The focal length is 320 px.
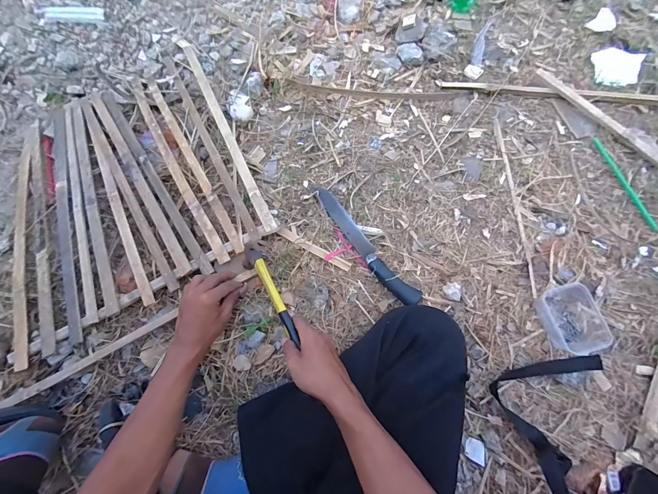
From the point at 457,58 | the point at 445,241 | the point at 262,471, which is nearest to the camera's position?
the point at 262,471

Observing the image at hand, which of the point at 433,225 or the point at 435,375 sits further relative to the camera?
the point at 433,225

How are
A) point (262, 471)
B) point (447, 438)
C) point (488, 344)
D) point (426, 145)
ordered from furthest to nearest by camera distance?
point (426, 145), point (488, 344), point (262, 471), point (447, 438)

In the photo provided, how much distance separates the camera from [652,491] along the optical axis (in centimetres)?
46.7

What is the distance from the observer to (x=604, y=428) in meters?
0.497

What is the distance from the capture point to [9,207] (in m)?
0.626

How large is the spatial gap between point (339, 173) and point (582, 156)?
19.77 inches

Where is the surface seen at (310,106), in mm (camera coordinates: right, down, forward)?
(-41, -317, 715)

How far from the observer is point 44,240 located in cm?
58.3

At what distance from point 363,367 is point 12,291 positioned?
0.633m

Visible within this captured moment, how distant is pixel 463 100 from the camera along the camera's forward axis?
2.362 feet

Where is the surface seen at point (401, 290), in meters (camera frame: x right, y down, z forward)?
(0.125, 0.074, 0.541)

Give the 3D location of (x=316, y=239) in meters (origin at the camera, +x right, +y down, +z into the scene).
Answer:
(-0.024, -0.014, 0.600)

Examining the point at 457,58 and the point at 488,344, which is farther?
the point at 457,58

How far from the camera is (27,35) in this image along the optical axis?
72.8 cm

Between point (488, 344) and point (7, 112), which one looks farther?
point (7, 112)

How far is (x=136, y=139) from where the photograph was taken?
0.661 metres

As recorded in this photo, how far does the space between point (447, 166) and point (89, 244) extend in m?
0.710

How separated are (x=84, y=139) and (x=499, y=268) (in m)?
0.865

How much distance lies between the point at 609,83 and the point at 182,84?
94.4 centimetres

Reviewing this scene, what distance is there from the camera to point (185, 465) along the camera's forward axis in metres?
0.457

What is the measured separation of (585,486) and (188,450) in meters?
0.605

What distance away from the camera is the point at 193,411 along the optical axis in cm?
51.9
